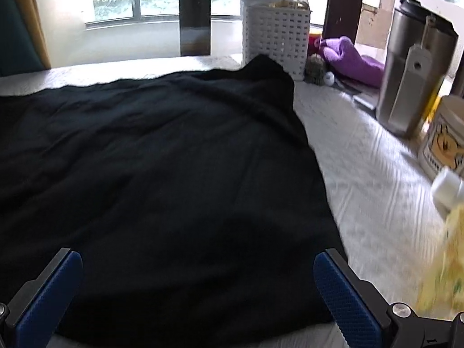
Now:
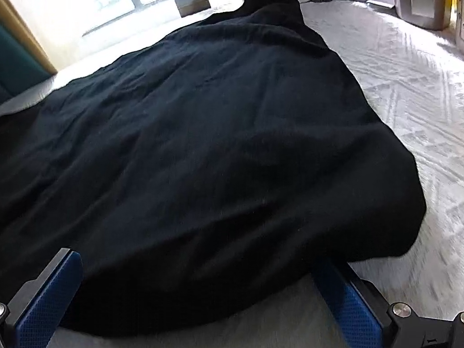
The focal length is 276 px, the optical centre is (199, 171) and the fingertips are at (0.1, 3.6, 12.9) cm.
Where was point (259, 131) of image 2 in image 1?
[239, 208]
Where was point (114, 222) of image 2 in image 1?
[101, 251]
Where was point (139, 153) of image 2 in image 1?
[131, 194]
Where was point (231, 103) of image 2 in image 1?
[218, 172]
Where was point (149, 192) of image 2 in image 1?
[137, 234]
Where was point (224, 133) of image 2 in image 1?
[209, 200]
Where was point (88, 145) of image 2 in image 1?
[81, 168]
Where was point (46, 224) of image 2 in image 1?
[32, 232]
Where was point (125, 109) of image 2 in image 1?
[121, 143]
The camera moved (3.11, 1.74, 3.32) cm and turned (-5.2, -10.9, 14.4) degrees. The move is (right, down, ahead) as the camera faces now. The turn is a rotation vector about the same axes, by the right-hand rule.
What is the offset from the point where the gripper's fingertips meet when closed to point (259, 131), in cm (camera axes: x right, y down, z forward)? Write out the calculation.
Same point in image 1: (239, 208)
Lens distortion: small
With the camera's turn undone = (239, 208) rotated by (5.2, 10.9, -14.4) degrees = (299, 166)
Parallax in x = 299 - 259 = 40 px
Pixels from centre = 299 - 199 = 100 px
Depth = (focal length × move right - pixels from centre × move ahead) / parallax = (276 × 3.11 - 100 × 3.32) / 40 = (858.36 - 332) / 40 = 526.36 / 40 = 13.2 cm
Right of the camera = (x - centre x) × depth / focal length = (259 - 199) × 13.2 / 276 = 2.9 cm
Down from the camera = (y - centre y) × depth / focal length = (131 - 171) × 13.2 / 276 = -1.9 cm
Offset = (right, down, depth) - fingertips = (2.9, -1.9, 13.2) - (0.1, 3.6, 12.9) = (2.8, -5.5, 0.3) cm
Between the fingers? no
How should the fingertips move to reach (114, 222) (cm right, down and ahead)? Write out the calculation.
Same point in image 1: (101, 251)
Lens distortion: large, but it has little effect on this depth
With the camera's turn undone = (101, 251) rotated by (5.2, 10.9, -14.4) degrees = (176, 236)
Parallax in x = 176 - 114 = 62 px
Pixels from centre = 176 - 199 = -23 px
Depth = (focal length × move right - pixels from centre × move ahead) / parallax = (276 × 3.11 - (-23) × 3.32) / 62 = (858.36 - (-76.36)) / 62 = 934.72 / 62 = 15.1 cm
Right of the camera ≈ -4.9 cm
Down from the camera ≈ 2.9 cm
Offset = (right, down, depth) - fingertips = (-4.9, 2.9, 15.1) - (0.1, 3.6, 12.9) = (-5.0, -0.7, 2.2) cm
Between the fingers? no
